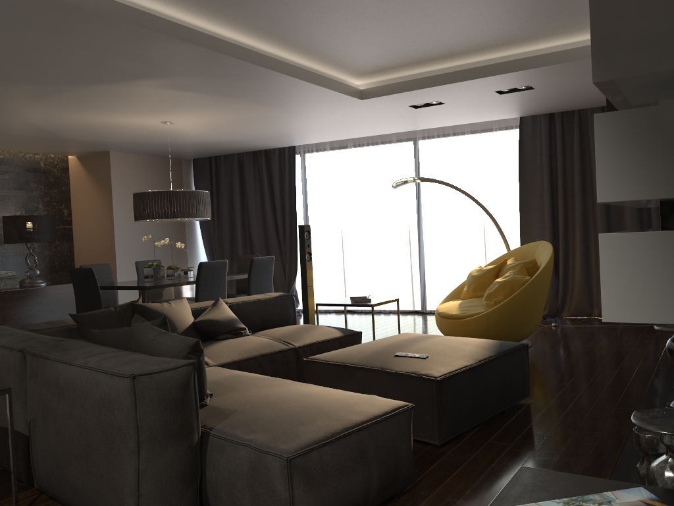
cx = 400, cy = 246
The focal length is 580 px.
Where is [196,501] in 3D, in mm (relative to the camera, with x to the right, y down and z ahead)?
(-797, 989, 2257)

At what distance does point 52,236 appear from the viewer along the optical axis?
7758 millimetres

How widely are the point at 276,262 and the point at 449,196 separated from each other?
2.97 meters

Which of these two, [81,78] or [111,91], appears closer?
[81,78]

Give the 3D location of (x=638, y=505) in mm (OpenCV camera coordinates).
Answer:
(456, 494, 1110)

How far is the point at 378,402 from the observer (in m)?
2.56

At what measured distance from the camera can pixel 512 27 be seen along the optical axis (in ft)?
14.6

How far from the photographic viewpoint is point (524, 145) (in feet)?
23.7

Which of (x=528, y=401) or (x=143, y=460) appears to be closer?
(x=143, y=460)

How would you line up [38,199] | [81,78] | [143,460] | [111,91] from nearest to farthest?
[143,460] → [81,78] → [111,91] → [38,199]

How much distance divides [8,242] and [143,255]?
168 centimetres

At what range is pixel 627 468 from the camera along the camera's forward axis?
2.43 m

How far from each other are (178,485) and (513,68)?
4197 mm

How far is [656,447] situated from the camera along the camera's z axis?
5.83 feet

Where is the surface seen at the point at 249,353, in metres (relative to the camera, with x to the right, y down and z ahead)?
(-1.00, 0.70, 3.82)

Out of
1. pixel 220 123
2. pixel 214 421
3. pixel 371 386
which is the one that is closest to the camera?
pixel 214 421

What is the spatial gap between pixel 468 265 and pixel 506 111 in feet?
7.36

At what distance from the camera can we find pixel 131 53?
4089mm

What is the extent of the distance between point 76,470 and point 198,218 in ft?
14.0

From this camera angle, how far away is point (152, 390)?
83.4 inches

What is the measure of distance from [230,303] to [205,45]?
1.95 meters

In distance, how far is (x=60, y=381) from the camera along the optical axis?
2.45 meters

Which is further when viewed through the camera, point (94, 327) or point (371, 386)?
point (94, 327)
